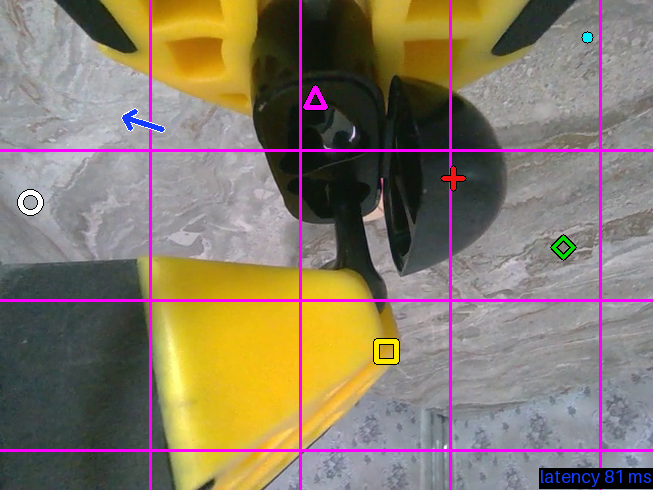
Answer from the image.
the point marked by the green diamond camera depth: 30.7 cm
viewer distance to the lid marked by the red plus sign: 5.5 cm
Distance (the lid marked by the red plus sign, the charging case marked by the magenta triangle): 2.3 cm
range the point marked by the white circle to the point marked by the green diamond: 47.0 cm
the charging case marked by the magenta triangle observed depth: 5.7 cm
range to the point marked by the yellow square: 8.0 cm
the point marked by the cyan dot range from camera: 19.2 cm
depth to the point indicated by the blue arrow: 27.7 cm
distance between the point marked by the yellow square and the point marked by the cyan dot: 20.2 cm
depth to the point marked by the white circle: 37.5 cm
